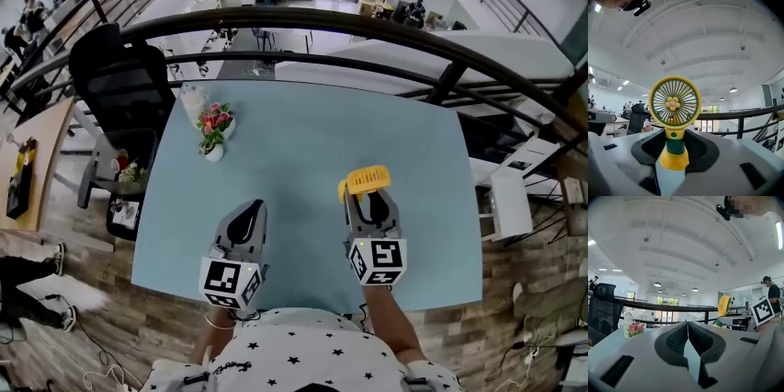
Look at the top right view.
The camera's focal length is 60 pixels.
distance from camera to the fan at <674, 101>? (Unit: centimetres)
Close to 6.8 centimetres.
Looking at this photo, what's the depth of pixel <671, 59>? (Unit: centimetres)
Close to 261.5 centimetres.
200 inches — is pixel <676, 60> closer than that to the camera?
yep
